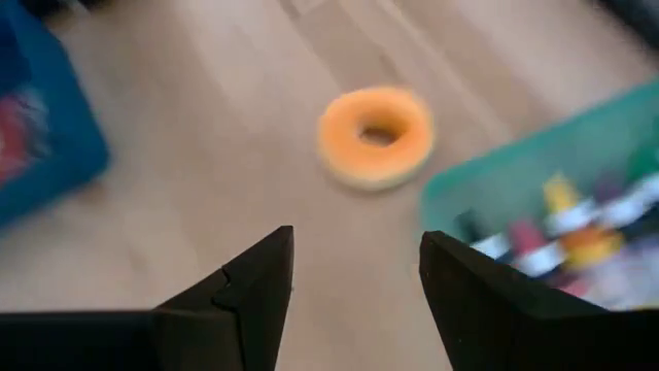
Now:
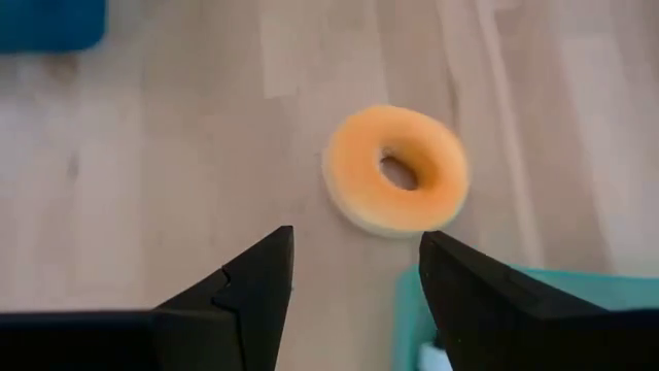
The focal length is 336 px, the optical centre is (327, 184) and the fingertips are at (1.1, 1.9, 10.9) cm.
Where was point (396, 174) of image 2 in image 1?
[377, 138]
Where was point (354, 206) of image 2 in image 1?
[357, 175]
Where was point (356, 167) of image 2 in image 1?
[347, 147]
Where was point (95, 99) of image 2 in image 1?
[127, 200]
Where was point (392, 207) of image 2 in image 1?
[384, 162]
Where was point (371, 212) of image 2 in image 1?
[370, 173]
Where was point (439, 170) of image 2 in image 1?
[404, 121]
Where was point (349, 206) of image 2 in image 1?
[353, 177]
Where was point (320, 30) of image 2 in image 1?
[265, 64]
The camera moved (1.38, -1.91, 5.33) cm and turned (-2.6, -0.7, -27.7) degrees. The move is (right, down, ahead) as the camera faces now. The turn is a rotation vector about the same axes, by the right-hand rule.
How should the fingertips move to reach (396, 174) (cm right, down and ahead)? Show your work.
Same point in image 1: (377, 138)
Lens distortion: small
Without the rotation = (377, 138) rotated by (2.6, 0.7, 27.7) degrees = (401, 153)
Parallax in y = 153 - 174 = -21 px
Pixels from centre = 153 - 184 = -31 px
Depth = (focal length × move down - pixels from centre × move ahead) / parallax = (336 × (-1.91) - (-31) × 5.33) / (-21) = (-641.76 - (-165.23)) / (-21) = -476.53 / (-21) = 22.7 cm
Right of the camera = (x - centre x) × depth / focal length = (396 - 327) × 22.7 / 336 = 4.7 cm
Down from the camera = (y - centre y) × depth / focal length = (174 - 184) × 22.7 / 336 = -0.7 cm
From the fingertips = (right, down, depth) - fingertips = (4.7, -0.7, 22.7) - (1.1, 1.9, 10.9) = (3.6, -2.6, 11.8) cm
Would closing now pinch that exact spot? no
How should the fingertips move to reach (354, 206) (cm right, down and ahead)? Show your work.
Same point in image 1: (357, 175)
Lens distortion: small
Without the rotation = (357, 175) rotated by (2.6, 0.7, 27.7) degrees = (365, 176)
Parallax in y = 176 - 206 = -30 px
Pixels from centre = 176 - 184 = -8 px
Depth = (focal length × move down - pixels from centre × move ahead) / parallax = (336 × (-1.91) - (-8) × 5.33) / (-30) = (-641.76 - (-42.64)) / (-30) = -599.12 / (-30) = 20.0 cm
Right of the camera = (x - centre x) × depth / focal length = (354 - 327) × 20.0 / 336 = 1.6 cm
Down from the camera = (y - centre y) × depth / focal length = (206 - 184) × 20.0 / 336 = 1.3 cm
From the fingertips = (right, down, depth) - fingertips = (1.6, 1.3, 20.0) - (1.1, 1.9, 10.9) = (0.5, -0.6, 9.1) cm
Would closing now pinch that exact spot? no
